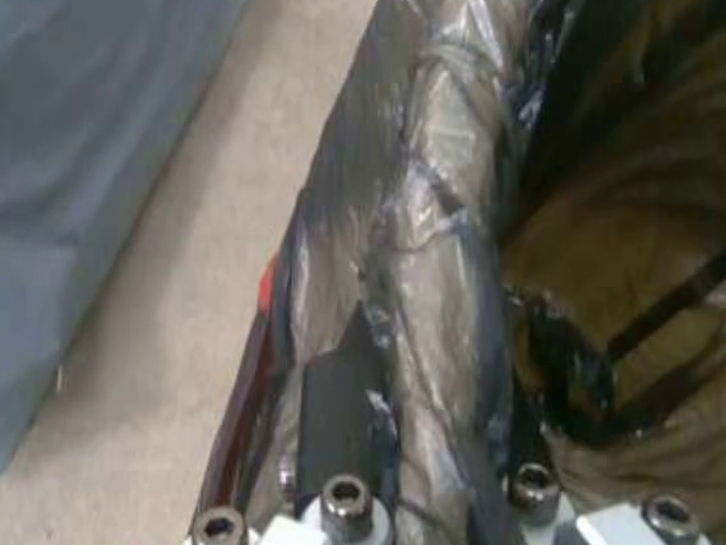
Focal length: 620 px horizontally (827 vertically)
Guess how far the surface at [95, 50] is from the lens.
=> Approx. 55.7 centimeters
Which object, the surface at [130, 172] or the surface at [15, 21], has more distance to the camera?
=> The surface at [130, 172]
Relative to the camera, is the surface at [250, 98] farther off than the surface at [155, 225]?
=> Yes
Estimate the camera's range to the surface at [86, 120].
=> Approx. 55.1 centimeters
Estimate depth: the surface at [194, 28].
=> Approx. 73.3 centimeters
